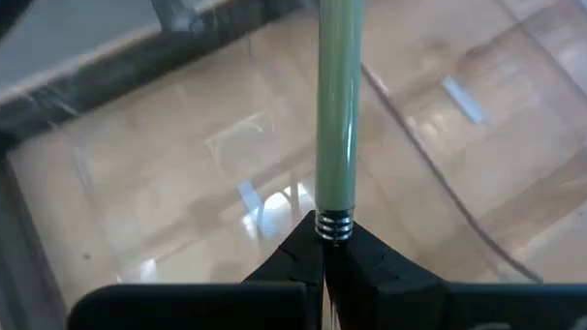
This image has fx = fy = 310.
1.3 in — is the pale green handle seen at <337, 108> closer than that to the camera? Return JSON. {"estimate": false}
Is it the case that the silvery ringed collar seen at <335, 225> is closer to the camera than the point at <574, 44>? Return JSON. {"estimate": true}
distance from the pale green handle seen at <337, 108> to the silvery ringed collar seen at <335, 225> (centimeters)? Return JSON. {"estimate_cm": 3.1}
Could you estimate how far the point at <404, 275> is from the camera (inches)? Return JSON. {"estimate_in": 2.4}
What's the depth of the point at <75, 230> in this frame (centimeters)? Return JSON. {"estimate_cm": 19.1}
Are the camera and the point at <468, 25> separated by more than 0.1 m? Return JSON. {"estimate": true}
